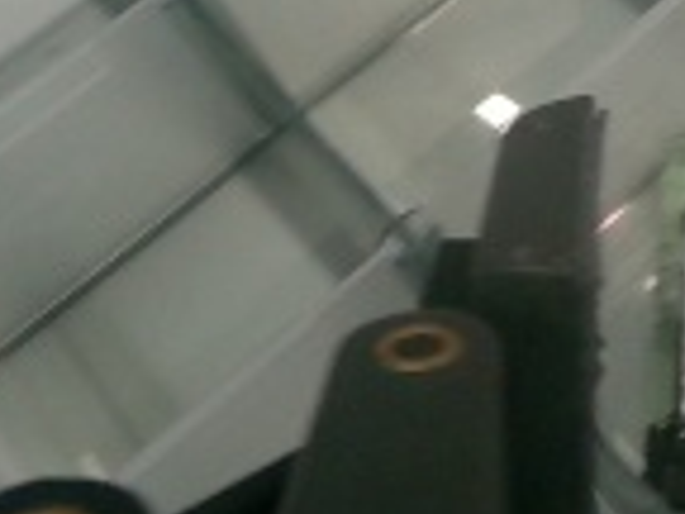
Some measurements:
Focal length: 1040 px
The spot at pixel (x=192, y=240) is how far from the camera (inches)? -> 7
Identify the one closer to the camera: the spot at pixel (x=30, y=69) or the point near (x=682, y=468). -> point near (x=682, y=468)
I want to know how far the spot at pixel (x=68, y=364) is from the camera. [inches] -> 7
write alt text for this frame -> Blurry close-up of dark gripper parts in front of a pale, glossy surface crossed by darker lines.
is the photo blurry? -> Yes, it's quite blurry.
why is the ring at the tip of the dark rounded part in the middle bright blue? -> It isn't blue, the ring is a brassy gold-orange color.
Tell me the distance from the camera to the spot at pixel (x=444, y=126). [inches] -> 6
